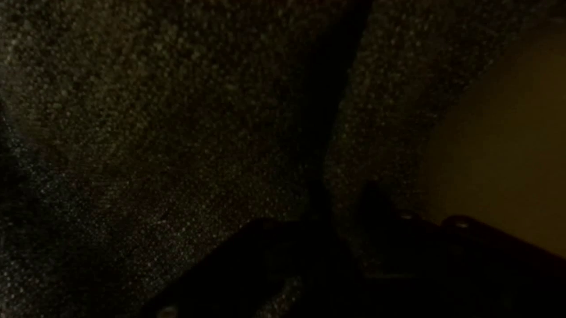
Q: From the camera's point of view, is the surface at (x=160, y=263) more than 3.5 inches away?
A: Yes
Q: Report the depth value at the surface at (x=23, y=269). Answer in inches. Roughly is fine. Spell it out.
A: Seven inches
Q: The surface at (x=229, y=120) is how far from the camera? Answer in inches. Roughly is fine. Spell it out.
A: Six inches
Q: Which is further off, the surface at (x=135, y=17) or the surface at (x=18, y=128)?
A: The surface at (x=18, y=128)
